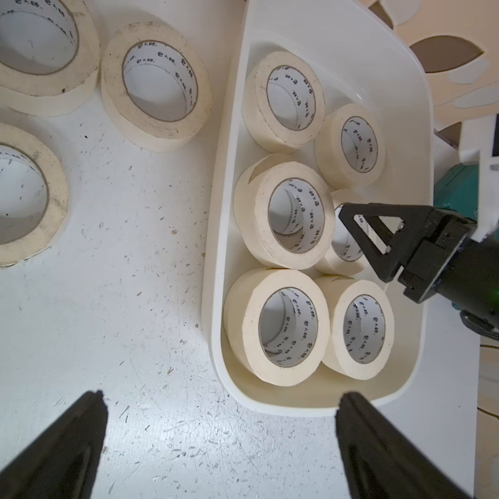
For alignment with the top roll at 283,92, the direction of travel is right.
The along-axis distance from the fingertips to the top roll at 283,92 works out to 15.4 in.
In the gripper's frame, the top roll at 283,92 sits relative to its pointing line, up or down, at 3.7 in up.
